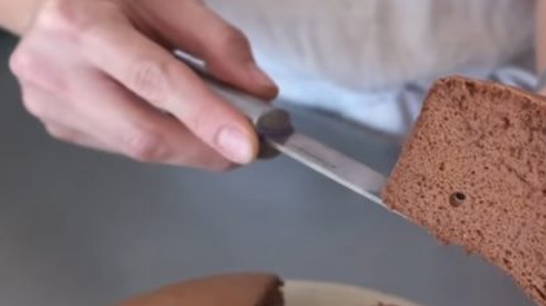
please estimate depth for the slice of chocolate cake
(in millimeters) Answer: approximately 625 mm
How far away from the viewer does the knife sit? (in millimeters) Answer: approximately 675 mm
